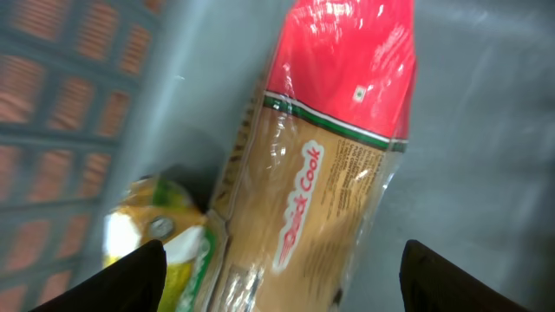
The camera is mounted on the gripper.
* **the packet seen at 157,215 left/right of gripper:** left
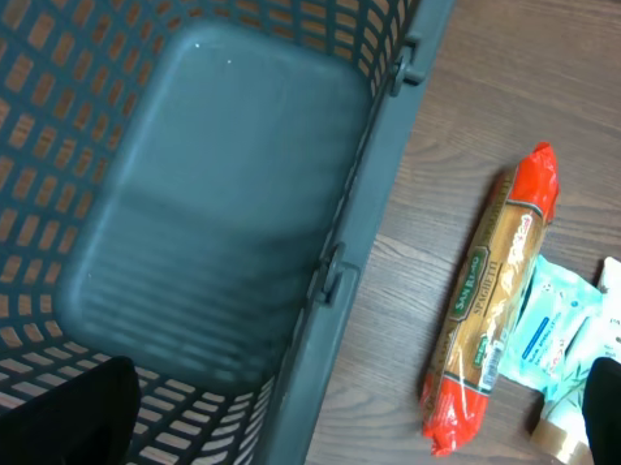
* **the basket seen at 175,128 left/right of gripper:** left
